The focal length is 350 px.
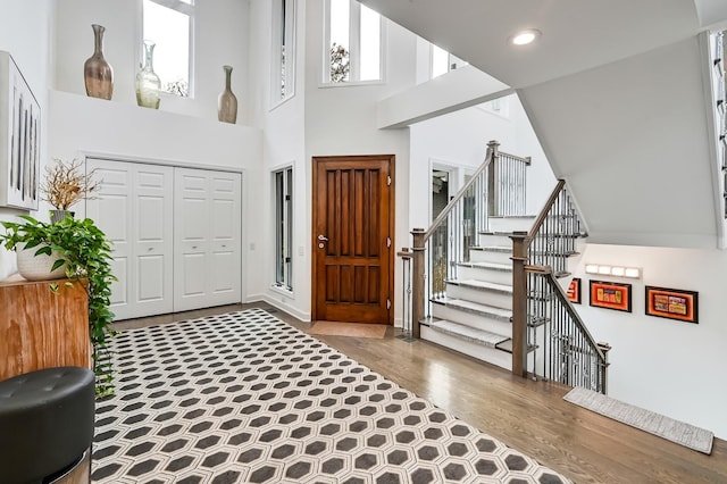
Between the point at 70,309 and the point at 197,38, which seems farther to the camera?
the point at 197,38

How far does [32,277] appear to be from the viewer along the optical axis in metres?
2.05

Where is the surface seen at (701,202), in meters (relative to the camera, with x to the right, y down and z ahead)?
(2.84, -0.33, 2.96)

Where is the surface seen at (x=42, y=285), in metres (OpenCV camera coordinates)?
(-1.84, 0.25, 2.02)

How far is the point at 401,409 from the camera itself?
252cm

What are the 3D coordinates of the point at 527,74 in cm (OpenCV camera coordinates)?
(121, -123, 259)

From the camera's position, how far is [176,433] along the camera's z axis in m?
2.20

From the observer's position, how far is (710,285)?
407cm

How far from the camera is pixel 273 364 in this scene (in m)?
3.28

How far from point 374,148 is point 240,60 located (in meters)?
3.20

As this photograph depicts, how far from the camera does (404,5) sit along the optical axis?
1.81m

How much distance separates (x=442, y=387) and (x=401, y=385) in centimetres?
33

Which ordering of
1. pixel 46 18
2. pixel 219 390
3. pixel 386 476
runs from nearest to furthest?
pixel 386 476 < pixel 219 390 < pixel 46 18

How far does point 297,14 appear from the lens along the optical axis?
484 cm

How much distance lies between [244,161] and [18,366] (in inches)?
163

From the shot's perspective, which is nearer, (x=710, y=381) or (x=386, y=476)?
(x=386, y=476)

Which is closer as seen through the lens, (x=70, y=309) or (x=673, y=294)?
(x=70, y=309)

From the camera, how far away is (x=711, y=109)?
235 centimetres

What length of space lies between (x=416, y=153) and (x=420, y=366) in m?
2.69

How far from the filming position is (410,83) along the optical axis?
4555 millimetres

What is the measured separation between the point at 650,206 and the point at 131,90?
6.53 metres

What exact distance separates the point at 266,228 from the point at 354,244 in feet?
5.91

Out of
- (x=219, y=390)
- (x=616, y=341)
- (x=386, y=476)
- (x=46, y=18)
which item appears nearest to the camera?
(x=386, y=476)
